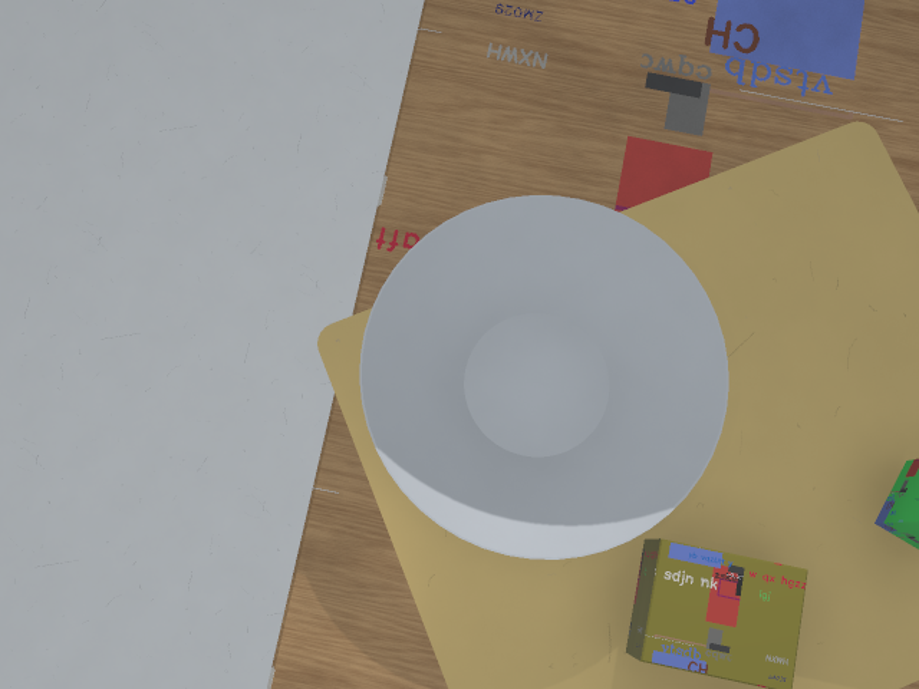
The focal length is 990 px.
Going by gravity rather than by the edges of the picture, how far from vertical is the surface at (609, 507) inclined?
About 50°.
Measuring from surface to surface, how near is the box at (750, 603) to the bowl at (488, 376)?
About 0.010m.
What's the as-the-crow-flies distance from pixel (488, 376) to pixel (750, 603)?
About 0.168m.
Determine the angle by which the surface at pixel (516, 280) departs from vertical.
About 52°.
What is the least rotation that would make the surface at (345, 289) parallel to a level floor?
About 0°.
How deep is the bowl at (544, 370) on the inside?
About 0.041m.
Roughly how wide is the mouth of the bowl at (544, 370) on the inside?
About 0.175m.
